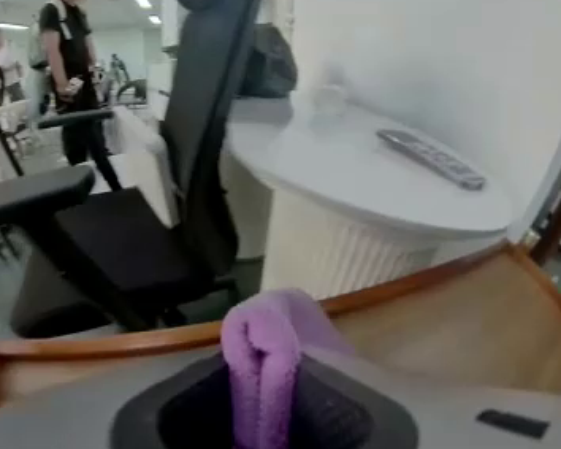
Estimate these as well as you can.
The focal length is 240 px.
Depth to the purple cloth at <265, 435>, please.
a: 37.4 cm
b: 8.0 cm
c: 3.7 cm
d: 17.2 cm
b
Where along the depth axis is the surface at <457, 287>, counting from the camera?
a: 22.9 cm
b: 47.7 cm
a
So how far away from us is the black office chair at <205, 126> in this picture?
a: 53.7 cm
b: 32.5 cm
b
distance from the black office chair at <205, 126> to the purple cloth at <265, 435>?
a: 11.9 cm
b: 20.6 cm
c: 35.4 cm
c
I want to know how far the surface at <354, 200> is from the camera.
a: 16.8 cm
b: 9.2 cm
a
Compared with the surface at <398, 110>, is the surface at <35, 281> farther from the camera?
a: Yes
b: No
b
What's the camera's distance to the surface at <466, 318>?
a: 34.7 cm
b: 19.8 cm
b
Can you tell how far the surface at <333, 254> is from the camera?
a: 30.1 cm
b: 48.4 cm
a
